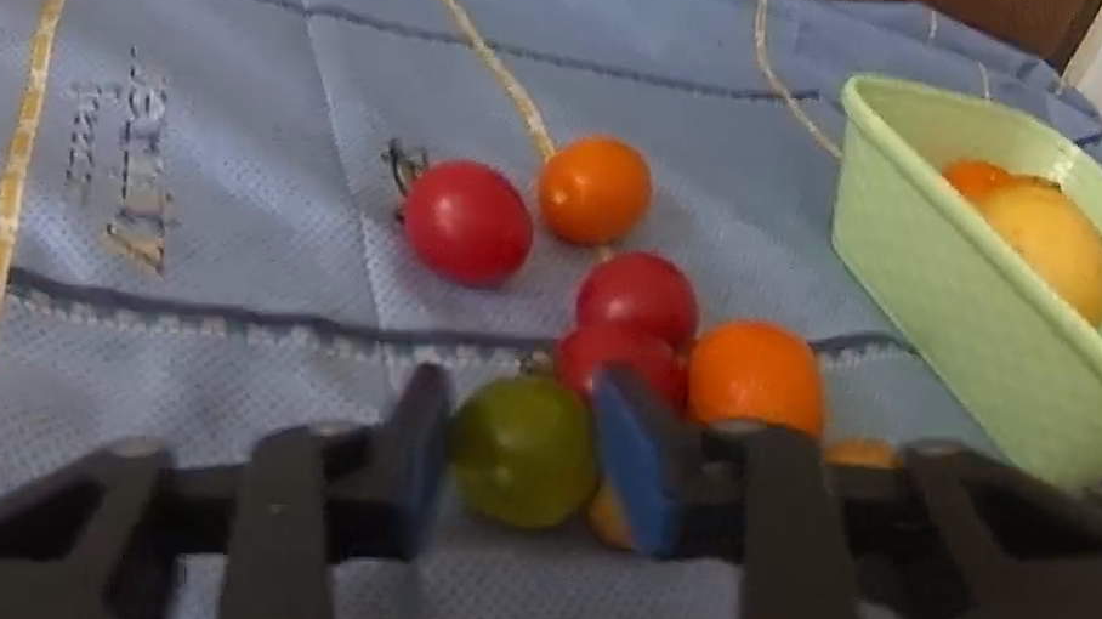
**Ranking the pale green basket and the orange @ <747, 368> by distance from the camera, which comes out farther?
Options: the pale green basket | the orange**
the pale green basket

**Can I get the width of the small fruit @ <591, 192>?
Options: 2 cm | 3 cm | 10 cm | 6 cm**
3 cm

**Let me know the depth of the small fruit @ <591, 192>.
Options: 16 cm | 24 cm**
24 cm

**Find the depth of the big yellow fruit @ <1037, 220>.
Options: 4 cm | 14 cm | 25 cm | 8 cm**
25 cm

